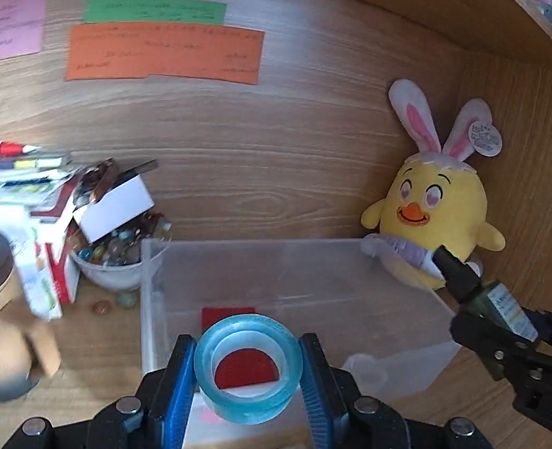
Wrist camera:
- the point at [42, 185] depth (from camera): 0.206 meters
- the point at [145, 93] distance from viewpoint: 0.299 meters
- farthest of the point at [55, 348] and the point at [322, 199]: the point at [322, 199]
